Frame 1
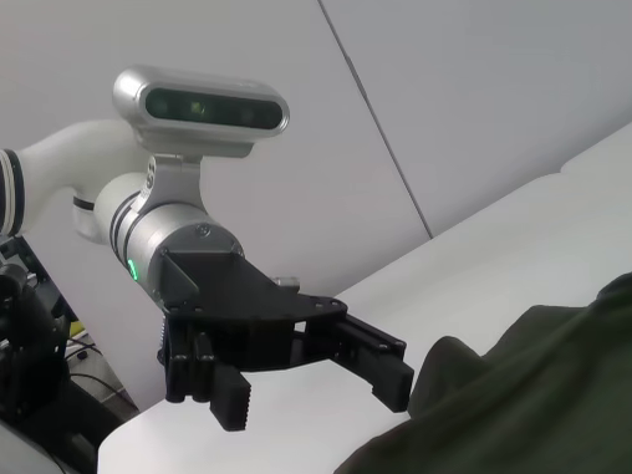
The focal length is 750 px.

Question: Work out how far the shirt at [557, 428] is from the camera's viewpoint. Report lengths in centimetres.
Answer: 46.2 centimeters

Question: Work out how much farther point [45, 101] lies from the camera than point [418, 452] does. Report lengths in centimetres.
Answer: 25.8 centimeters

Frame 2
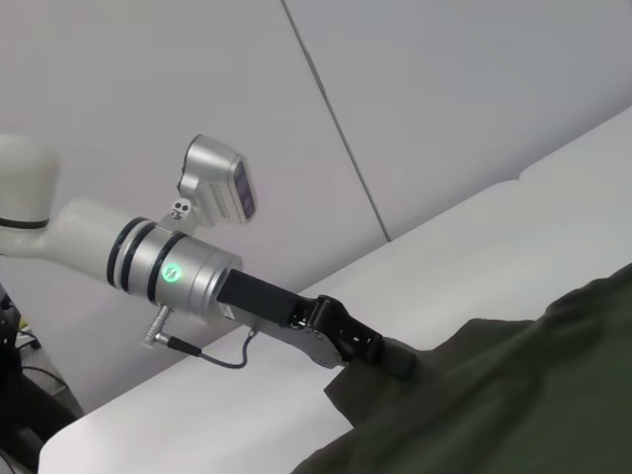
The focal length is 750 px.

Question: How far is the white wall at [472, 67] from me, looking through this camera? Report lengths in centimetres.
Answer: 87.2 centimeters

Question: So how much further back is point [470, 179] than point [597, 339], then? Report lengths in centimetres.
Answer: 39.0 centimeters

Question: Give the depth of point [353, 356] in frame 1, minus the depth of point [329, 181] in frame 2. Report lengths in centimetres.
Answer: -46.1 centimeters

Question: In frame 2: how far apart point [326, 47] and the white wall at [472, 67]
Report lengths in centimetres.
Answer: 17.7 centimeters

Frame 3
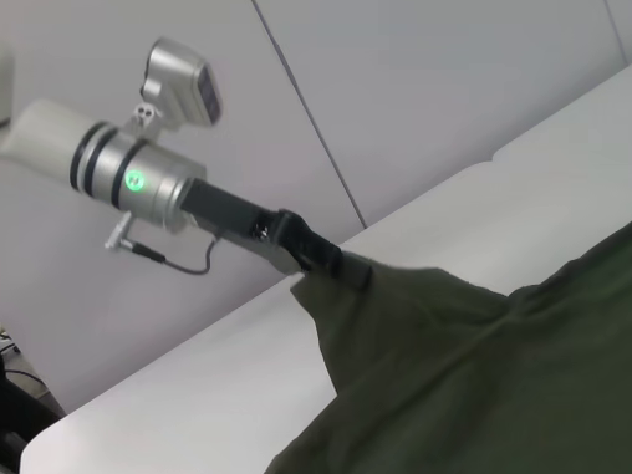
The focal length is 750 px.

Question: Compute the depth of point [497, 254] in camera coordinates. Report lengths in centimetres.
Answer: 65.4 centimeters

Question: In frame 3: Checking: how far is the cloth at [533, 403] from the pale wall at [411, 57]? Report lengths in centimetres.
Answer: 50.7 centimeters

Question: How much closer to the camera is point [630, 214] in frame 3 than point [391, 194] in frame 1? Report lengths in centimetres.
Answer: 26.8 centimeters

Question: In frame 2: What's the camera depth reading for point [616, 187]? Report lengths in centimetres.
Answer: 73.2 centimeters

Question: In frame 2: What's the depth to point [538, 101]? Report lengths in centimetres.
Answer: 90.7 centimeters

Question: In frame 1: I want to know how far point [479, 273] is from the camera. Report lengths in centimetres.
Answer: 72.9 centimeters

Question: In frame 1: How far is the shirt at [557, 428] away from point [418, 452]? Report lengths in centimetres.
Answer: 9.1 centimeters

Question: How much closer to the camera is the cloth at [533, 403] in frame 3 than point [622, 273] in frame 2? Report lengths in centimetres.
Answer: 12.6 centimeters

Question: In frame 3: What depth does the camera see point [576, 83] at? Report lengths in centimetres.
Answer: 93.7 centimeters

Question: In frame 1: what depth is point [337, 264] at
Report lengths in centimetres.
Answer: 87.8 centimeters

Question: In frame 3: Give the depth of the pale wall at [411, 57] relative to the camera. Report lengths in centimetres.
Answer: 85.8 centimeters

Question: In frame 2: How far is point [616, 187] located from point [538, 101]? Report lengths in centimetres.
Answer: 21.1 centimeters

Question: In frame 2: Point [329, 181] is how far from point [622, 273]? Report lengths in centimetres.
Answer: 36.3 centimeters

